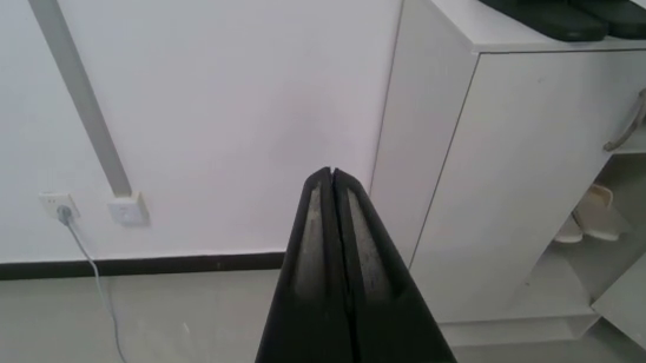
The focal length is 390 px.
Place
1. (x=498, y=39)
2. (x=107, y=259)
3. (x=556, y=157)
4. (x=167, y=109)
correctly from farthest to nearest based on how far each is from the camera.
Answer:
(x=107, y=259), (x=167, y=109), (x=556, y=157), (x=498, y=39)

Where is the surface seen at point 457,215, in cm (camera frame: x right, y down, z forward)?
(19.5, 5.0, 57.1)

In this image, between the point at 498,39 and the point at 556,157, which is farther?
the point at 556,157

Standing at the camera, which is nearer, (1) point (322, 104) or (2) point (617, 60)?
(2) point (617, 60)

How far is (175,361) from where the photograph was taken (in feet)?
2.717

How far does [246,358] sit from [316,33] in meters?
0.688

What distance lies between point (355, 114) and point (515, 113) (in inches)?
13.06

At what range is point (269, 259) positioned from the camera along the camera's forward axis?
97.2cm

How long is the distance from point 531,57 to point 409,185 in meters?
0.260

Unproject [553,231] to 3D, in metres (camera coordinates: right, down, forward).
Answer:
(0.372, 0.082, 0.638)

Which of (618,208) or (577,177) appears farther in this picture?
(618,208)

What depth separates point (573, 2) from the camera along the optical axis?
1.500 feet

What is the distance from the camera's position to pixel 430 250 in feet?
2.039

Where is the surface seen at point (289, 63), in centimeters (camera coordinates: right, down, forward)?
(-6.0, -20.4, 66.9)

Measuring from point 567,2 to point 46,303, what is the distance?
1.164 m

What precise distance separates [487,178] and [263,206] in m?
0.496

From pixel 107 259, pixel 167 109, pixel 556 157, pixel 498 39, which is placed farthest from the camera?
pixel 107 259

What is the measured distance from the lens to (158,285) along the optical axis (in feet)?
3.082

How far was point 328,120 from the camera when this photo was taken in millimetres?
749

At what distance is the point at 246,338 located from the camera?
0.877 m

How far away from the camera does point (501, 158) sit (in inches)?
19.98

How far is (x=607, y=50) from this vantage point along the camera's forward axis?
0.427 m

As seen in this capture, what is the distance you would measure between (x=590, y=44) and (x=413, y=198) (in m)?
0.289
